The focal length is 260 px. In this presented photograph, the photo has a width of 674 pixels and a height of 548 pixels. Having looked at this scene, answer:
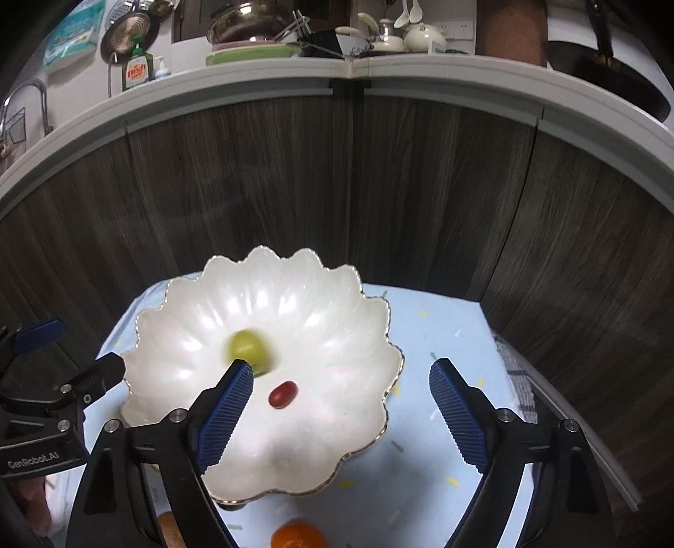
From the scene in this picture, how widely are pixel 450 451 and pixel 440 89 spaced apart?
45.4 cm

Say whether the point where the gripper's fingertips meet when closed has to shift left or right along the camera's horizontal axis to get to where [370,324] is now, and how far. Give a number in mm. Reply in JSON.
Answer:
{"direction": "right", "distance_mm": 28}

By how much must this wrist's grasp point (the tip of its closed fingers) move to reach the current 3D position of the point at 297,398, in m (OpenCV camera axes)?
(-0.045, 0.072, 0.114)

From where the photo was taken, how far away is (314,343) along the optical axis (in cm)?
29.4

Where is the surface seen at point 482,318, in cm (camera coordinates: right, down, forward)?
(19.5, 3.8, 31.9)

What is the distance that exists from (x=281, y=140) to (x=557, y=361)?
597mm

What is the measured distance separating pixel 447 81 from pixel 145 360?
1.697ft

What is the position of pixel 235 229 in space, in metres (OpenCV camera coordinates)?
(-0.214, -0.124, 0.488)

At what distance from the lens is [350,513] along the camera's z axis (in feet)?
0.53

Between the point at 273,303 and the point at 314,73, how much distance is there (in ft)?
1.36

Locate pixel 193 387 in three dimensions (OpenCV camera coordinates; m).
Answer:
(-0.162, 0.107, 0.238)

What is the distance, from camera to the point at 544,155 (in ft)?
0.66

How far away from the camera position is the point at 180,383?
23.6 centimetres

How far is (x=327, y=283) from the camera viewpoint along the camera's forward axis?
0.30 m

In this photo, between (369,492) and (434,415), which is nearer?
(369,492)

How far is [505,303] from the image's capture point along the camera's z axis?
1.087 ft

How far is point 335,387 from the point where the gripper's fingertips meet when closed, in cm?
13.7

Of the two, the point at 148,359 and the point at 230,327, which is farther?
the point at 230,327

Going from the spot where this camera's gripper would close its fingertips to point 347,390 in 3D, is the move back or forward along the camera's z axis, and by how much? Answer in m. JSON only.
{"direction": "forward", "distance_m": 0.113}

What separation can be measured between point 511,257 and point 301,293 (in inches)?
11.27

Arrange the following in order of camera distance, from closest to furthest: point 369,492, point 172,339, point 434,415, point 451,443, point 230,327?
point 369,492 < point 451,443 < point 434,415 < point 172,339 < point 230,327

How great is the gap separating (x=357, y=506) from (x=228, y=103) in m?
0.57

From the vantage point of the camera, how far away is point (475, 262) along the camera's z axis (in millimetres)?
358

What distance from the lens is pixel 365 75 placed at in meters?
0.35

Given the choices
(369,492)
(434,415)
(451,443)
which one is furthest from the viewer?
(434,415)

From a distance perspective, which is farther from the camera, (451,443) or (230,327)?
(230,327)

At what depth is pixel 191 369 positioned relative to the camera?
0.838 ft
